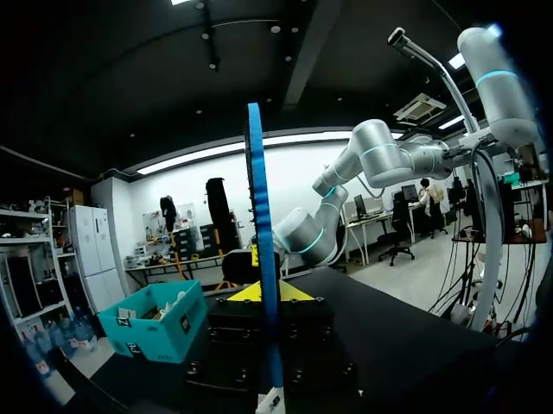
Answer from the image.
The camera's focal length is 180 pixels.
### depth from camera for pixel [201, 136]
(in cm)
Estimated at 291.0 cm.

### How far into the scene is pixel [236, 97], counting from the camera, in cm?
It's 265.9 cm away.

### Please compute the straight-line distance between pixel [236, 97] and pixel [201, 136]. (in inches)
About 37.1 in.

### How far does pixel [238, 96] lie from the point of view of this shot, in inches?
Around 104.6 in.

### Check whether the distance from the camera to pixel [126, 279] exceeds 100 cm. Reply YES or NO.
YES

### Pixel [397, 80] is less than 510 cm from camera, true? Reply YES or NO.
YES

